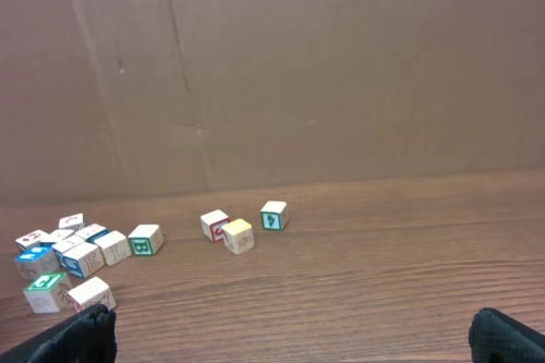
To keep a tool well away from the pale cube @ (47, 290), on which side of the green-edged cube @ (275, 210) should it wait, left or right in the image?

right

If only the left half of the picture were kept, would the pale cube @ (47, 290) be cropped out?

no

